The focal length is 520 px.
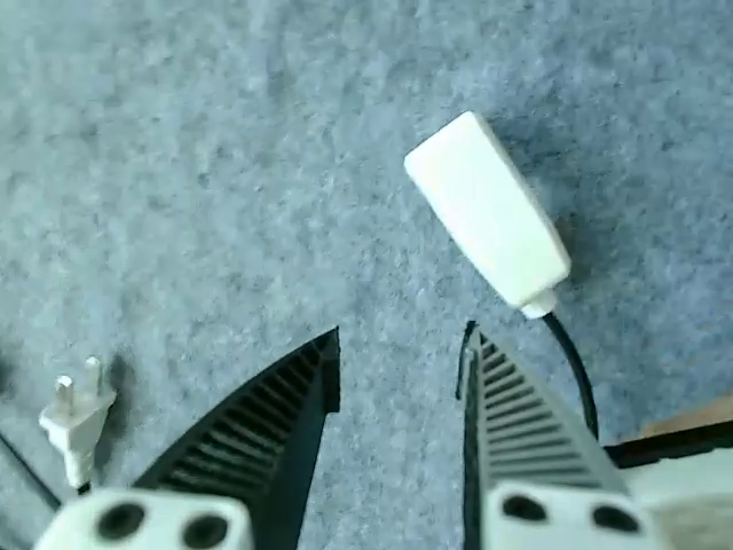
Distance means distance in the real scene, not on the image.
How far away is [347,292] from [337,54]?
7.4 cm

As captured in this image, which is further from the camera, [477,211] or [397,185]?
[397,185]

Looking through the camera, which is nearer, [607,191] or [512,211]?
[512,211]

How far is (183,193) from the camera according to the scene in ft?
0.574

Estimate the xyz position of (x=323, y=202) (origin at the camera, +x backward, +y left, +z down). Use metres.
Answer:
(-0.167, 0.014, -0.024)

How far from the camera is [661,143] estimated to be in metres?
0.144

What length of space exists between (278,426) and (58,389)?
0.130m

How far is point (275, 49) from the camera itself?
15.7cm

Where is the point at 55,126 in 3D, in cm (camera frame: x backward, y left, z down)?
(-17.8, 10.6, -5.1)

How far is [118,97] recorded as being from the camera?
0.171 m

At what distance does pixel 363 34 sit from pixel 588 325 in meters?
0.111

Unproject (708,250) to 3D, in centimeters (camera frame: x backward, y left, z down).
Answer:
(-14.9, -9.8, -0.8)

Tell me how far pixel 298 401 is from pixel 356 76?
9.9cm

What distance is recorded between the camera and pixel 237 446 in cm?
9.1

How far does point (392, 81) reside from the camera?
0.502ft

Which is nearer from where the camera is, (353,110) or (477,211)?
(477,211)

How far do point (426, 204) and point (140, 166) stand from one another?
0.097 metres

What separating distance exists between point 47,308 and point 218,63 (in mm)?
115

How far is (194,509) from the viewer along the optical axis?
2.94 inches

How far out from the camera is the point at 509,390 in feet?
0.342

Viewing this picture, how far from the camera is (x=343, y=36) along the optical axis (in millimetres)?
153
